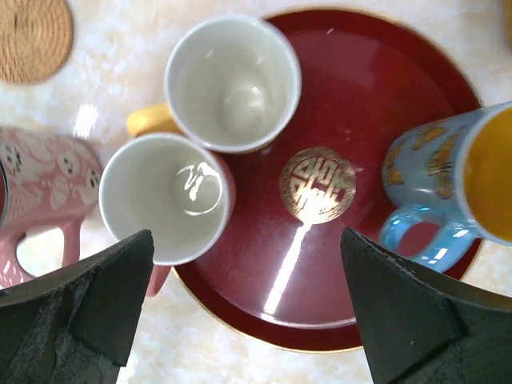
In this photo, the way the pink cup located at (50, 171) must go, left or right, to reach the red tray located at (378, 82) is right.
Left/right direction to push the blue patterned cup located at (424, 170) to the pink cup located at (50, 171): left.
Along the image's vertical axis, the blue patterned cup located at (424, 170) is displaced from the red tray located at (378, 82) in this direction: down.
Sliding the pink cup located at (50, 171) over to the red tray located at (378, 82) would move it in the image in this vertical direction: up.
